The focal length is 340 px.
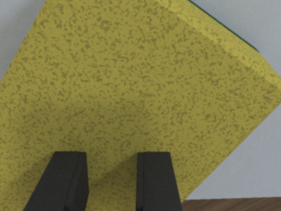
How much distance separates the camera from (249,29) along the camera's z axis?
124 mm

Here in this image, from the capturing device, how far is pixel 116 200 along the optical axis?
11.7 centimetres

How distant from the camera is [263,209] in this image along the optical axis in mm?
164

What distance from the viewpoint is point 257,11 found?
0.121m

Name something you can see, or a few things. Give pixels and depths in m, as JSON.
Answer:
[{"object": "sponge", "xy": [109, 98], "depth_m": 0.099}]

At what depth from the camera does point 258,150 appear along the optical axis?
14.8 cm

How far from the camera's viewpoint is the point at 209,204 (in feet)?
0.538
